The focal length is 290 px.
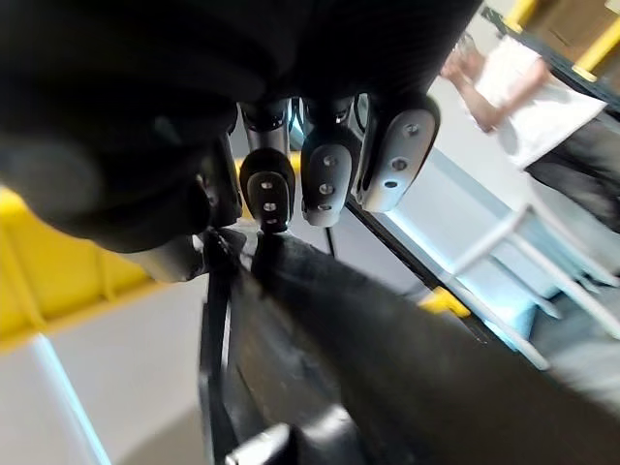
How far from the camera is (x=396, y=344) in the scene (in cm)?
7.5

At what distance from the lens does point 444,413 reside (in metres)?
0.061

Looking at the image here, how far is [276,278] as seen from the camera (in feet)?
0.346

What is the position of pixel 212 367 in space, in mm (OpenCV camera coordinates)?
(-37, 53, 122)

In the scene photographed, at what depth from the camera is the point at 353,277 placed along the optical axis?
0.331ft

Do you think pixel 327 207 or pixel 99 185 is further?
pixel 327 207

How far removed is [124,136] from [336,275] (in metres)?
0.074

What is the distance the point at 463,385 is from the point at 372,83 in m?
0.069

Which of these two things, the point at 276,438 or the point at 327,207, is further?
the point at 327,207

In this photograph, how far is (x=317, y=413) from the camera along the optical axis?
0.243 feet

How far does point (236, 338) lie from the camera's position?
0.371 feet

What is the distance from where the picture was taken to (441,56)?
0.199 feet

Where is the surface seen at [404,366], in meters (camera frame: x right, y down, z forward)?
(0.024, 0.030, 0.070)

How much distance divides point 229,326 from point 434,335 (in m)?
0.077

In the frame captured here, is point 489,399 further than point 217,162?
No

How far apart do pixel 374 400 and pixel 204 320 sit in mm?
82

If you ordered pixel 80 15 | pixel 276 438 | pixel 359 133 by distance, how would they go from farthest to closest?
pixel 359 133 → pixel 276 438 → pixel 80 15

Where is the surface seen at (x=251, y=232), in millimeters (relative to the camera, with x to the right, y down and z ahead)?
(-23, -4, 131)

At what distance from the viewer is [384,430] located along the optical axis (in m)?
0.064

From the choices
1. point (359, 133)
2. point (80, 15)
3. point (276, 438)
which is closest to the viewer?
point (80, 15)

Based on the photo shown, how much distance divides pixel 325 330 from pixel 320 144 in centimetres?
5.9

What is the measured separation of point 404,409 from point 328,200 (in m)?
0.075

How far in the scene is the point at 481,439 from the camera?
0.175 ft
